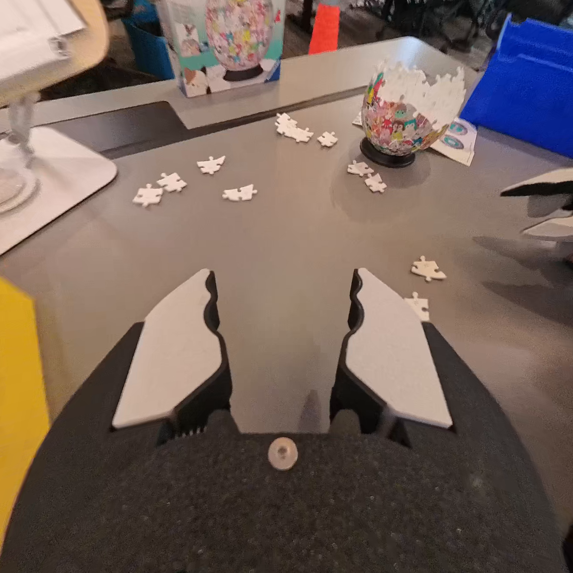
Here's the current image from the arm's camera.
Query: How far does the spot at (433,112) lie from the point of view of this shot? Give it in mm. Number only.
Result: 308
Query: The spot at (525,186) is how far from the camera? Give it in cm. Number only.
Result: 26.6
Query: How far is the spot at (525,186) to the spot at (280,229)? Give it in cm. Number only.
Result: 27.7
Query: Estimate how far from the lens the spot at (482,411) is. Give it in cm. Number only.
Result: 6.0
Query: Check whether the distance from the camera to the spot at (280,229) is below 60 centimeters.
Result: yes
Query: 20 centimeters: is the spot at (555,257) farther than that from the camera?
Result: yes
